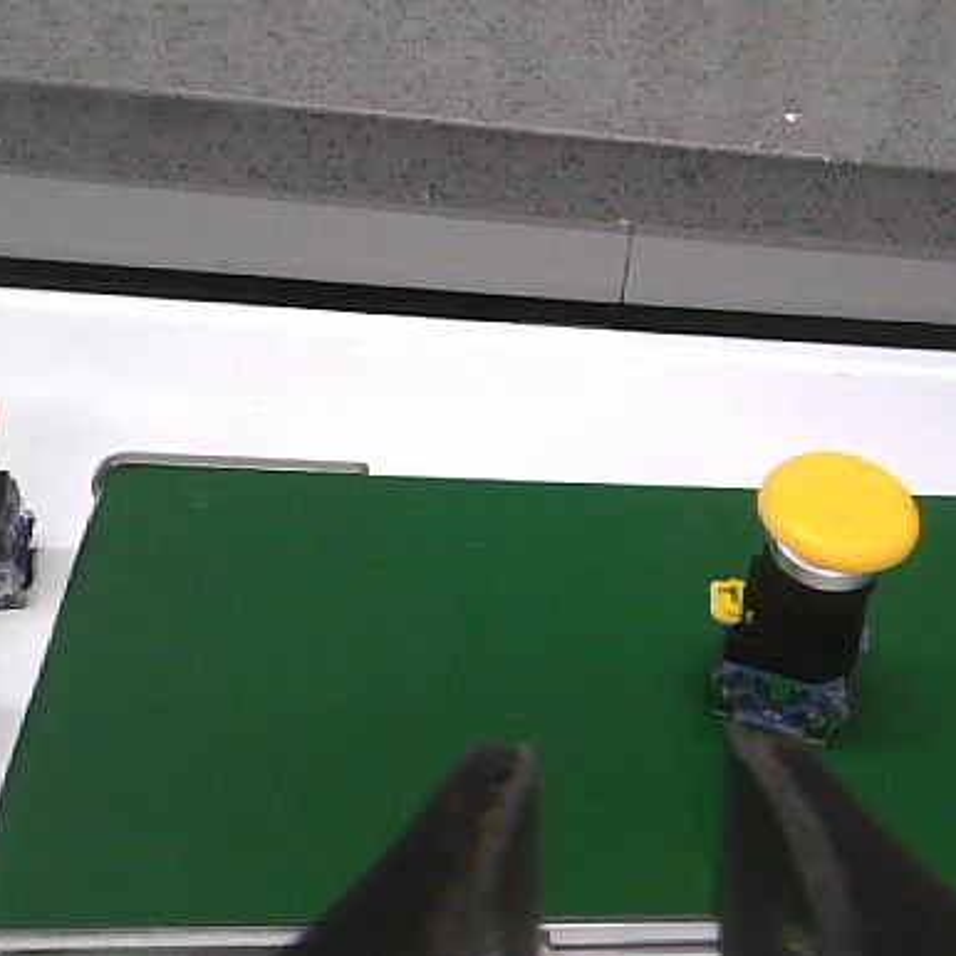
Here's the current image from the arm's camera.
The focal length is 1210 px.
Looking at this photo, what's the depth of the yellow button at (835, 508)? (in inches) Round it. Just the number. 11
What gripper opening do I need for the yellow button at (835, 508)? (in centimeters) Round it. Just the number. 4
